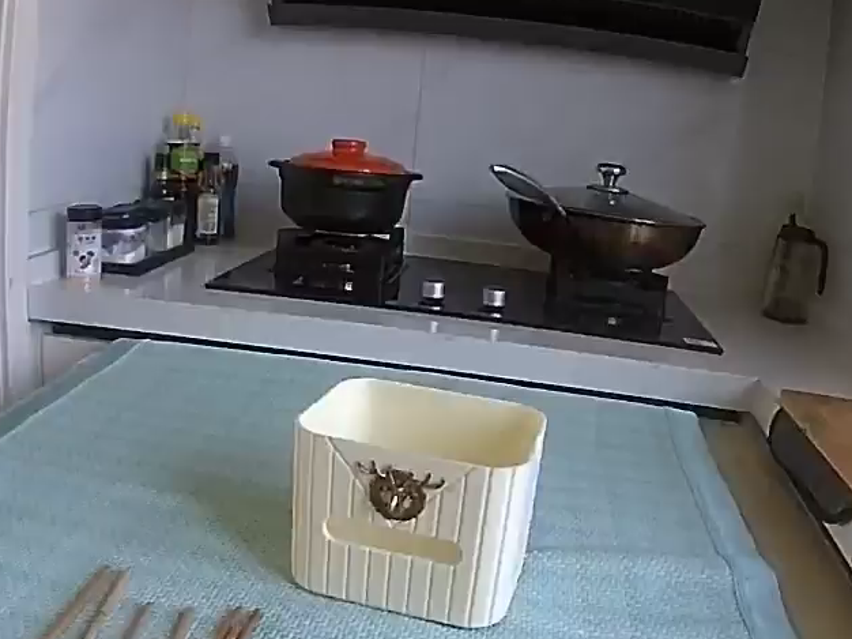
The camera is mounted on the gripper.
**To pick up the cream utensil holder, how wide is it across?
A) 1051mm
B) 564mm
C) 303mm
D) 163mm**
D) 163mm

